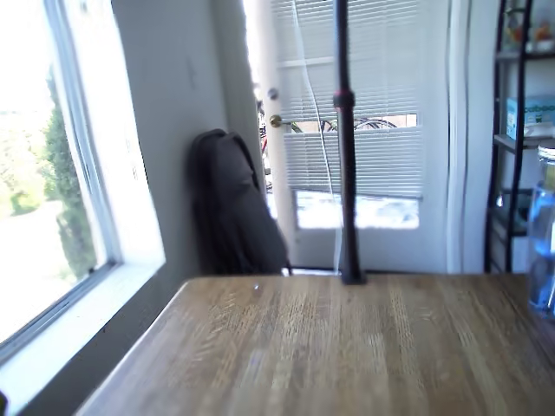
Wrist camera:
So how far away from us is the spot at (107,52) in this picture? [m] Tell me briefly.
=> It's 1.04 m away.
Check if the spot at (408,261) is closer to camera than the spot at (50,26).
=> No.
Figure out whether the spot at (383,123) or the spot at (165,127) is nearer the camera. Tell me briefly.
=> Should be the spot at (165,127).
